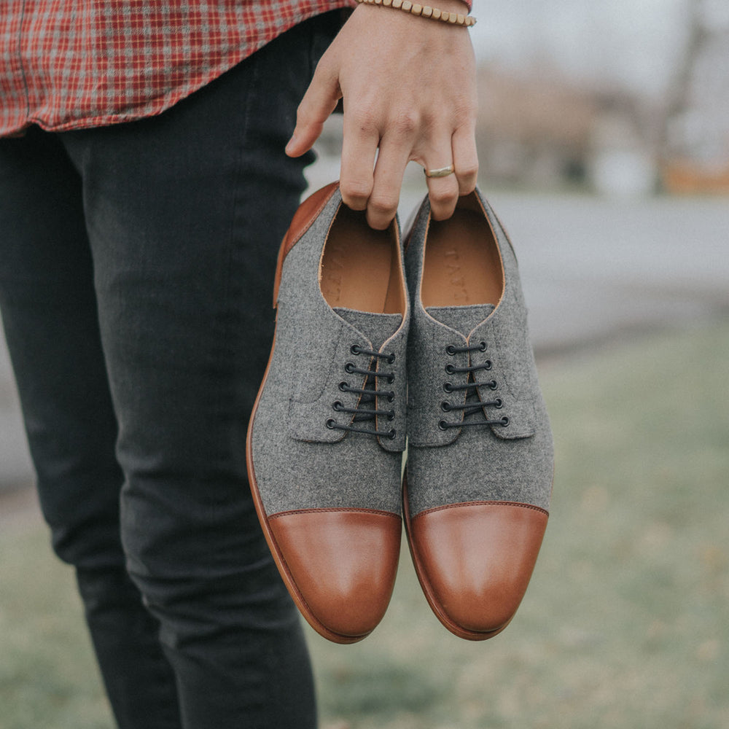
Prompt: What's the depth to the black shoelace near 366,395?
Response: 73.4 cm.

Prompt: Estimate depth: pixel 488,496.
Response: 72.9 cm.

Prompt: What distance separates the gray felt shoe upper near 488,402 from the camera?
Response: 74.0 cm.

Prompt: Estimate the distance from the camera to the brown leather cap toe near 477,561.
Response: 70.6 cm.

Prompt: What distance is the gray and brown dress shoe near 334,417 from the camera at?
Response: 72.5 cm.

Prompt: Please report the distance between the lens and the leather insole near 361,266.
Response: 80.7 cm.

